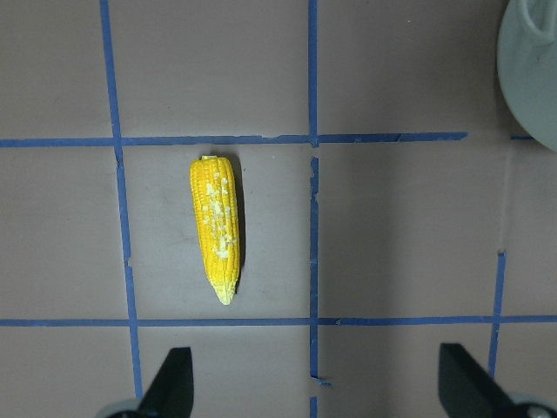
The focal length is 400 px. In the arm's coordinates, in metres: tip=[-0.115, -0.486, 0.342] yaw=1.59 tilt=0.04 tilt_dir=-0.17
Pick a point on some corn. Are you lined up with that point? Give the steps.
Corn: pixel (211, 178)
Going straight down, the gripper lands at: (294, 215)
Offset right in the picture ≈ -0.092 m
Offset up in the picture ≈ 0.052 m
Picture right, in the arm's axes = (cos(yaw), sin(yaw)) = (cos(1.59), sin(1.59)) = (-0.019, 1.000)
Picture up, in the arm's axes = (-sin(yaw), cos(yaw)) = (-1.000, -0.019)
Move = offset right × picture right + offset up × picture up = -0.092 × (-0.019, 1.000) + 0.052 × (-1.000, -0.019) = (-0.050, -0.093) m
Goal = tip + move = (-0.115, -0.486) + (-0.050, -0.093) = (-0.165, -0.579) m
Distance to move = √((-0.050)² + (-0.093)²) = 0.106 m
Lined up (within 0.02 m)? 0.106 ≥ 0.02, so no
